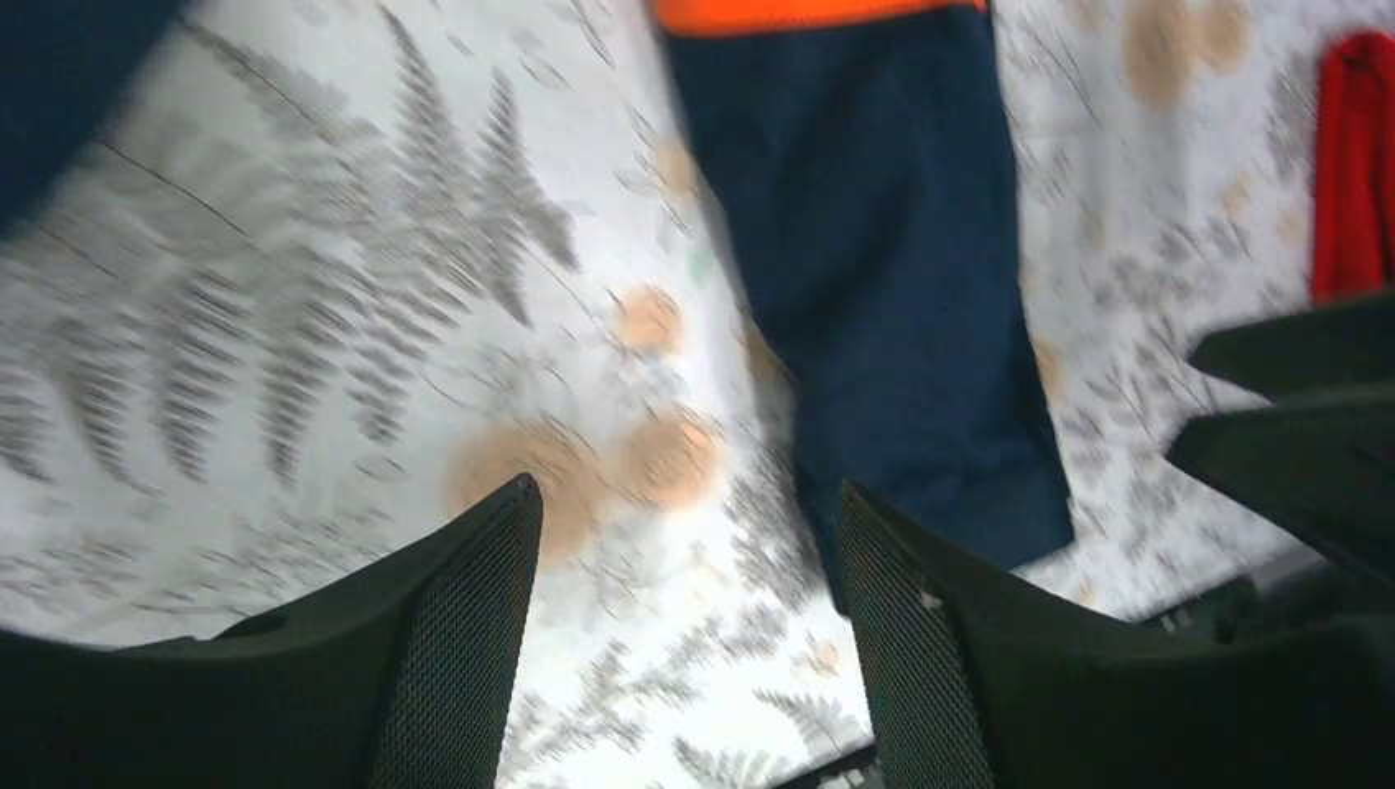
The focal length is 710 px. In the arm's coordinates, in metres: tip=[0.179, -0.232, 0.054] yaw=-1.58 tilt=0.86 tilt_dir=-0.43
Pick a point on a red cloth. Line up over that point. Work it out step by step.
Red cloth: pixel (1353, 226)
Going straight down, the gripper lands at: (612, 452)
Error right in the picture ≈ 0.349 m
Error up in the picture ≈ 0.084 m
Picture right, in the arm's axes = (cos(yaw), sin(yaw)) = (cos(-1.58), sin(-1.58)) = (-0.009, -1.000)
Picture up, in the arm's axes = (-sin(yaw), cos(yaw)) = (1.000, -0.009)
Move = error right × picture right + error up × picture up = 0.349 × (-0.009, -1.000) + 0.084 × (1.000, -0.009) = (0.081, -0.350) m
Target = tip + move = (0.179, -0.232) + (0.081, -0.350) = (0.260, -0.582) m
Distance to move = √(0.081² + (-0.350)²) = 0.359 m
Already lined up (within 0.02 m)? 0.359 ≥ 0.02, so no
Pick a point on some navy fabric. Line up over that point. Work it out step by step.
Navy fabric: pixel (849, 140)
Going straight down, the gripper lands at: (612, 452)
Error right in the picture ≈ 0.057 m
Error up in the picture ≈ 0.085 m
Picture right, in the arm's axes = (cos(yaw), sin(yaw)) = (cos(-1.58), sin(-1.58)) = (-0.009, -1.000)
Picture up, in the arm's axes = (-sin(yaw), cos(yaw)) = (1.000, -0.009)
Move = error right × picture right + error up × picture up = 0.057 × (-0.009, -1.000) + 0.085 × (1.000, -0.009) = (0.084, -0.058) m
Target = tip + move = (0.179, -0.232) + (0.084, -0.058) = (0.263, -0.290) m
Distance to move = √(0.084² + (-0.058)²) = 0.102 m
Already lined up (within 0.02 m)? 0.102 ≥ 0.02, so no
